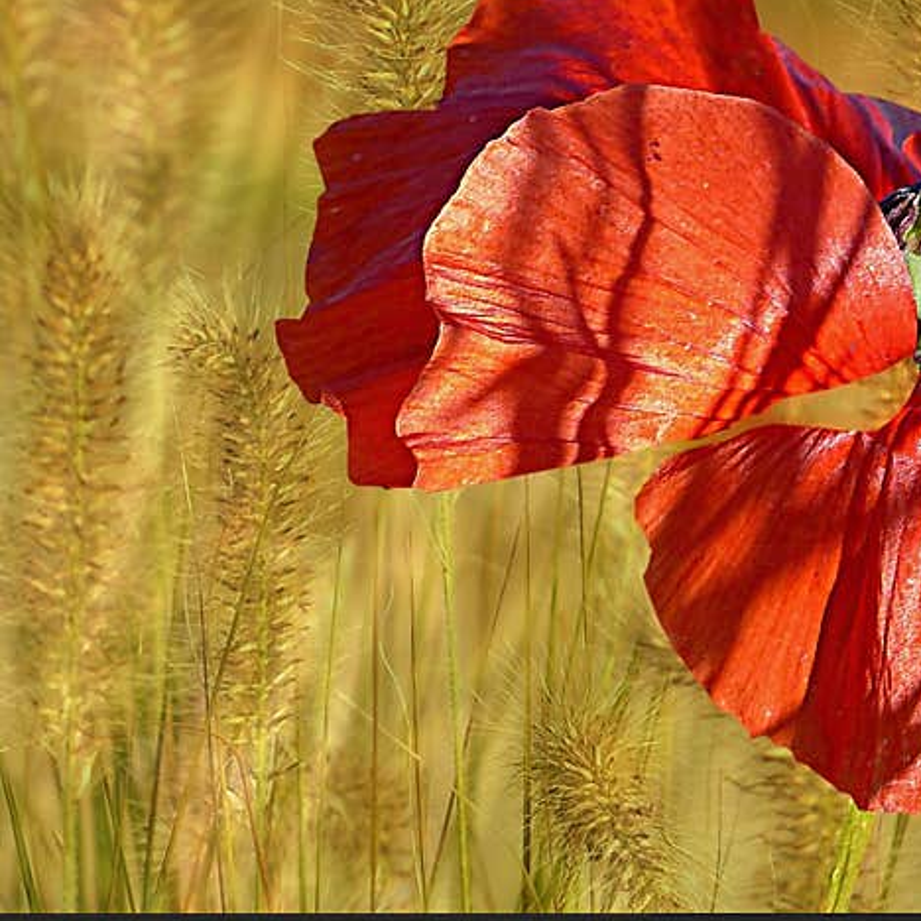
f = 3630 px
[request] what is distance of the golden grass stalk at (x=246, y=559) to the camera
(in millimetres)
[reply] 316
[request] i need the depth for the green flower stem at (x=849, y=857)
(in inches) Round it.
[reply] 11
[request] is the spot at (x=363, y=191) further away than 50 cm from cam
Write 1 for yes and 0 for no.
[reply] 0
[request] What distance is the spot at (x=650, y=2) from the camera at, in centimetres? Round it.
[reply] 31
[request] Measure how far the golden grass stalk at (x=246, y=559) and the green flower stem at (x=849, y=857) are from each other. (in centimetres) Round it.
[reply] 6
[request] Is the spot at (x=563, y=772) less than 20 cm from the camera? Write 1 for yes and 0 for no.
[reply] 0
